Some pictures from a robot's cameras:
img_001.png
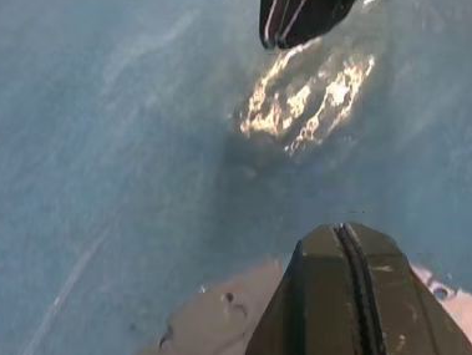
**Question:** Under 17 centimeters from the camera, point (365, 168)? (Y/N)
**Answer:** N.

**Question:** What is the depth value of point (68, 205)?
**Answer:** I'd estimate 18.3 centimeters.

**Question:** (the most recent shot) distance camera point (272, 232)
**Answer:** Maybe 18.8 centimeters.

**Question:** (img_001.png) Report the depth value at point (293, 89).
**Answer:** 24.1 centimeters, roughly.

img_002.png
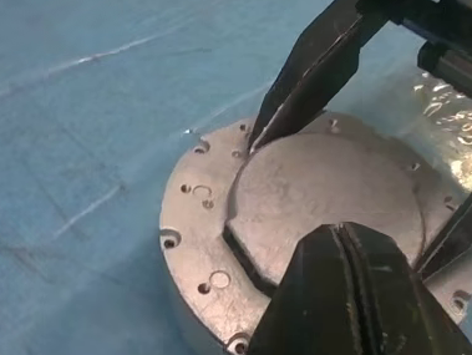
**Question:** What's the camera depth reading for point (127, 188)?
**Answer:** Looks like 18.8 centimeters.

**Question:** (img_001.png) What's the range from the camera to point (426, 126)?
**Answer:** It's about 23.7 centimeters away.

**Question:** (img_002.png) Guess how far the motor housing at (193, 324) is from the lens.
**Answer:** 12.9 centimeters or so.

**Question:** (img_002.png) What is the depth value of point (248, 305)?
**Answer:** It's 12.5 centimeters away.

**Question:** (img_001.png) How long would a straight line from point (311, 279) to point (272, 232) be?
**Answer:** About 11.5 centimeters.

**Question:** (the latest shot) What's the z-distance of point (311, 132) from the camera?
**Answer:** The camera is 16.0 centimeters from point (311, 132).

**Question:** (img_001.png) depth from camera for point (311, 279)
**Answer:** Maybe 7.3 centimeters.

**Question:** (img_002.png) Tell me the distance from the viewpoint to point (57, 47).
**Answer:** Roughly 23.4 centimeters.

